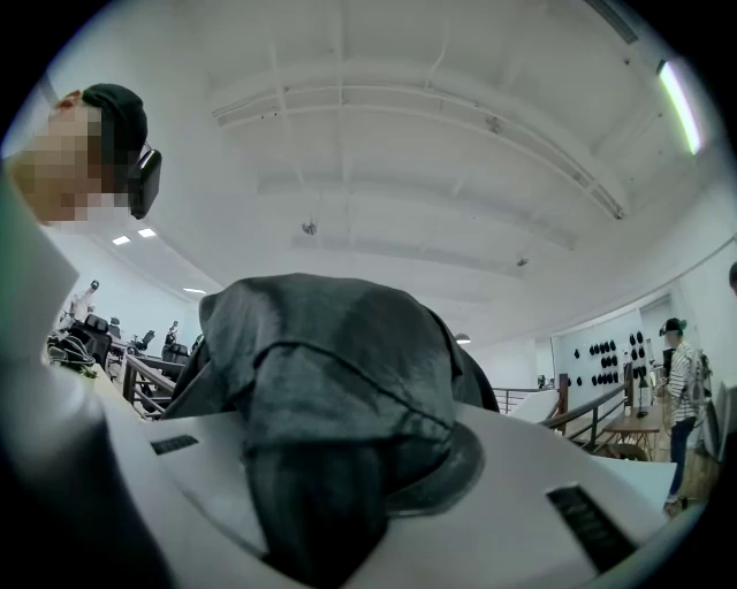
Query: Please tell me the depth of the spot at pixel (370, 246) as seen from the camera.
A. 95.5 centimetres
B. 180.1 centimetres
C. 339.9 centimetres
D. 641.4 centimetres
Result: C
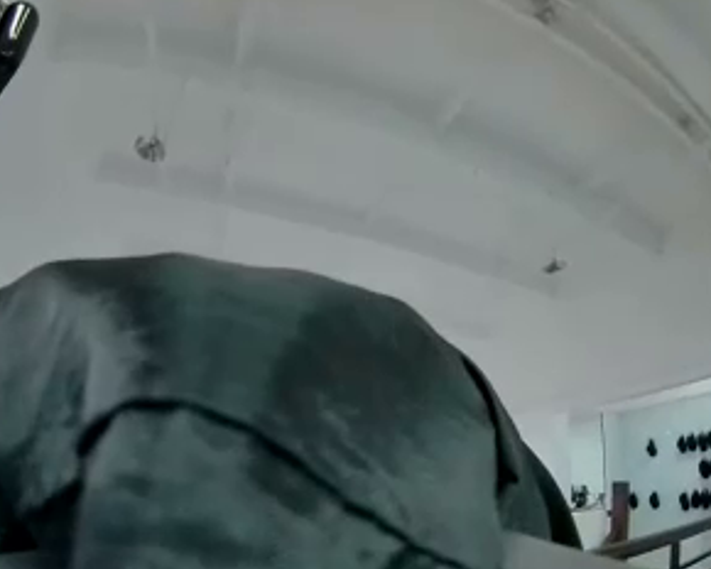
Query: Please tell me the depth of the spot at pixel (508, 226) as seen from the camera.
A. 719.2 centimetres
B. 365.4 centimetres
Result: B
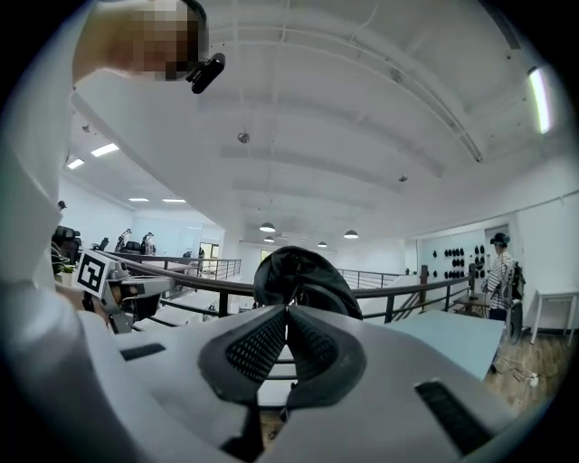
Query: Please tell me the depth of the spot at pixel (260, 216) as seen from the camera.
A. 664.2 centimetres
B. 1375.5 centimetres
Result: A
